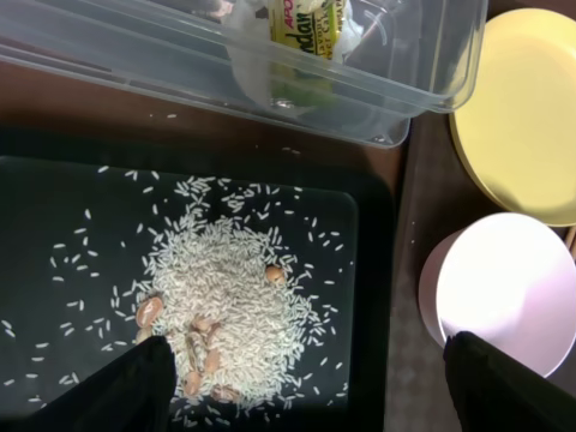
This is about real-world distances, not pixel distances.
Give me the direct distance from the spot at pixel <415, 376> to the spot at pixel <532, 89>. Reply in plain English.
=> 0.266 metres or so.
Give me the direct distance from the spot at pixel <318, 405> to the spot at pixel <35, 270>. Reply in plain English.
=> 0.207 metres or so.
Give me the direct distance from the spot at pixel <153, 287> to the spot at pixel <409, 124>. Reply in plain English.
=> 0.227 metres or so.
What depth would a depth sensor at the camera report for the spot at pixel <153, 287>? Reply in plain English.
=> I'd estimate 0.259 metres.
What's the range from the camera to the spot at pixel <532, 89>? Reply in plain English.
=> That's 0.333 metres.
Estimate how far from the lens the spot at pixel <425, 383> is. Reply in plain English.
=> That's 0.292 metres.
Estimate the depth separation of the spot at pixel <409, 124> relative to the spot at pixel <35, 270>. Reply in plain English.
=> Approximately 0.060 metres.
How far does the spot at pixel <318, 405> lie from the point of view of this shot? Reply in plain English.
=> Approximately 0.276 metres.
